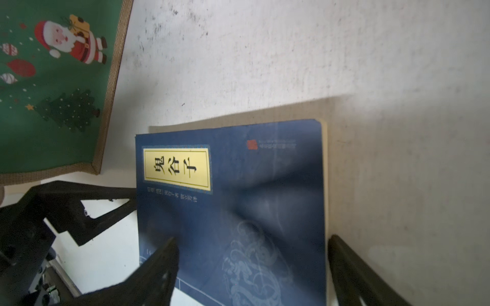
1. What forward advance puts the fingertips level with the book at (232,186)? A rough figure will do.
4 cm
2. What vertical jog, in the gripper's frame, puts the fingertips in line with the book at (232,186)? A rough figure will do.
1 cm up
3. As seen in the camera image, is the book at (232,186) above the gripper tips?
Yes
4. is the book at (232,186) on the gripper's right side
No
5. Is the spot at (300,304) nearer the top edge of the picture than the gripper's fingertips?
No
